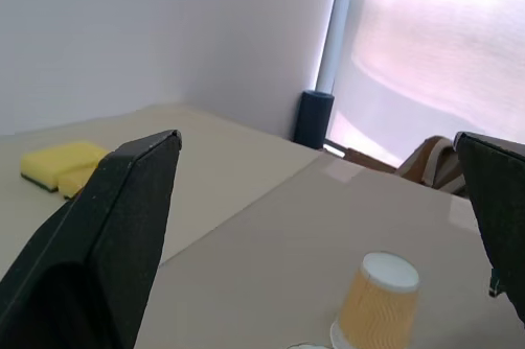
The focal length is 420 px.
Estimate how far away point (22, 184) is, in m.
0.529
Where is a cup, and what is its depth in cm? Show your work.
Position in the image: (371, 327)
Opposite edges: (347, 295), (412, 320)
Size in pixels = √((412 - 347)² + (320 - 295)²) = 70 px
Actual size ≈ 5.7 cm
Distance = focal length · actual size / size in pixels = 420 · 5.7 / 70 = 34.2 cm
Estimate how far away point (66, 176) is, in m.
0.515
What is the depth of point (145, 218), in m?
0.078
